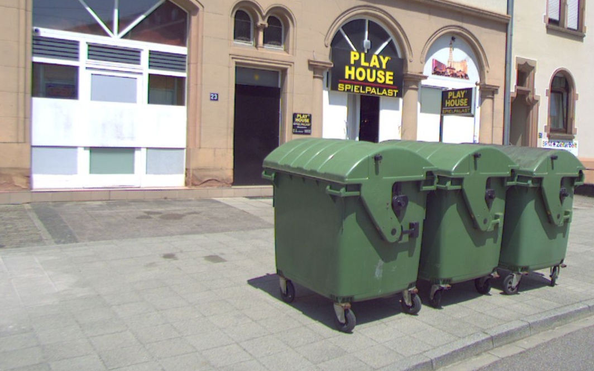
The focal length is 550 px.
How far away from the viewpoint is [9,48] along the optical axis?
31.2 feet

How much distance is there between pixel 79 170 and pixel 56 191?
667mm

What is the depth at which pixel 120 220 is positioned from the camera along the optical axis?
8.50 m

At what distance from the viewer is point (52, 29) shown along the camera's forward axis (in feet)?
33.0

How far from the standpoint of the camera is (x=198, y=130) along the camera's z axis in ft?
36.6

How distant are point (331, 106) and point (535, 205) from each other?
798 centimetres

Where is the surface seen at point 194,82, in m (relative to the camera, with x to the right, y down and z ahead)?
(-1.99, -1.96, 11.12)

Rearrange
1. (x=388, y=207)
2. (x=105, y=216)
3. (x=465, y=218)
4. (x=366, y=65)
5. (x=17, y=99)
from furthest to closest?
(x=366, y=65), (x=17, y=99), (x=105, y=216), (x=465, y=218), (x=388, y=207)

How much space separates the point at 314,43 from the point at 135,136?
429cm

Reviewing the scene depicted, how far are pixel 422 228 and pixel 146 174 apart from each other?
7.50m

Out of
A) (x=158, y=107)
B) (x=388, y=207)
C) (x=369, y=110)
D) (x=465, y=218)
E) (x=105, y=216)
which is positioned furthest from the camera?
(x=369, y=110)

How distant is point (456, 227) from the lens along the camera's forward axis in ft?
15.9

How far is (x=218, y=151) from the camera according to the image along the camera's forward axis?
11401mm

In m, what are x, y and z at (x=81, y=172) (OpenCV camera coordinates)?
(-4.02, -0.24, 10.92)

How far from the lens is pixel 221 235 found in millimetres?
7816

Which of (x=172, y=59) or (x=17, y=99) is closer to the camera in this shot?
(x=17, y=99)

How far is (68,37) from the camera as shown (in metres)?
10.2

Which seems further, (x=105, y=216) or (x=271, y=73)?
(x=271, y=73)

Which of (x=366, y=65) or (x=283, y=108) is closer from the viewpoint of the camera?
(x=283, y=108)

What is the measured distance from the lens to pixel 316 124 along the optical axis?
40.8 feet

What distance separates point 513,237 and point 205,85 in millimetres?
7385

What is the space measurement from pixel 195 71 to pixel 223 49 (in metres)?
0.73

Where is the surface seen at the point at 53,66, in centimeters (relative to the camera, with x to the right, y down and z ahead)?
(-431, -207, 1036)
